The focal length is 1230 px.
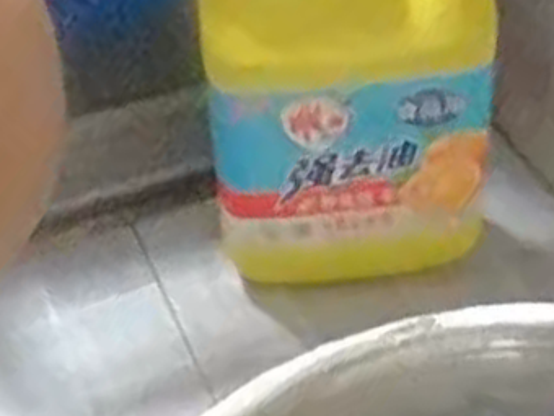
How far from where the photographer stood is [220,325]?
33.49 inches

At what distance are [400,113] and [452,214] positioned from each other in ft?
0.256

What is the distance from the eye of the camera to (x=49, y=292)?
2.870 feet

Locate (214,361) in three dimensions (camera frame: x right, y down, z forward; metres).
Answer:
(-0.042, 0.103, 0.831)

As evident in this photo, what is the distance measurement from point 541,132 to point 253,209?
8.67 inches

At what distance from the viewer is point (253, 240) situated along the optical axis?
2.960ft

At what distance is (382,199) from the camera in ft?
2.626

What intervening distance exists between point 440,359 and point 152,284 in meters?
0.284

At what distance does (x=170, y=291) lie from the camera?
34.45 inches

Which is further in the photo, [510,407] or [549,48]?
[549,48]

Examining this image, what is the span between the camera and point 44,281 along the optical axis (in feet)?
2.888

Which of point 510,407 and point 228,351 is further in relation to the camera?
point 228,351

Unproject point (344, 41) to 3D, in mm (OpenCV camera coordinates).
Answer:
(42, -103, 759)

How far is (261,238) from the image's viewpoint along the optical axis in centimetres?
89.5

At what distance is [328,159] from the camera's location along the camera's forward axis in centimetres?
78.3

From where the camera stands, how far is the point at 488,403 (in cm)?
65.5

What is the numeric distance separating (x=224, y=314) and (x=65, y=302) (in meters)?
0.113

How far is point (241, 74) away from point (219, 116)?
0.040 meters

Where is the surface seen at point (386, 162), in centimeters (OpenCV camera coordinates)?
(7.0, -2.9, 78.4)

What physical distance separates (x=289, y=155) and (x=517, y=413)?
0.226 metres
